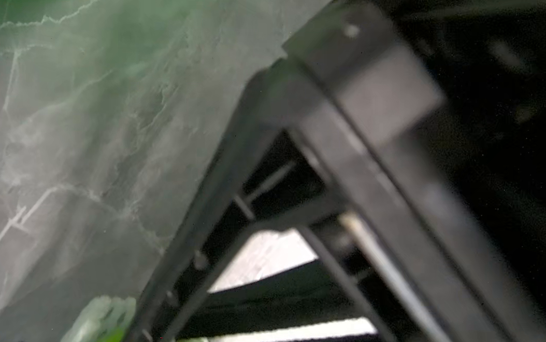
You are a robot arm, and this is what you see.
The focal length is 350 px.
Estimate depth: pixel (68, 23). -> 6.0 inches.
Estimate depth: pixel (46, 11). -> 5.9 inches.
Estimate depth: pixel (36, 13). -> 5.8 inches.
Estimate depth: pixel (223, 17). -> 7.0 inches.
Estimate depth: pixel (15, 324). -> 5.0 inches.
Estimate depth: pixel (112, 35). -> 6.2 inches.
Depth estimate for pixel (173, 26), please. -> 6.6 inches.
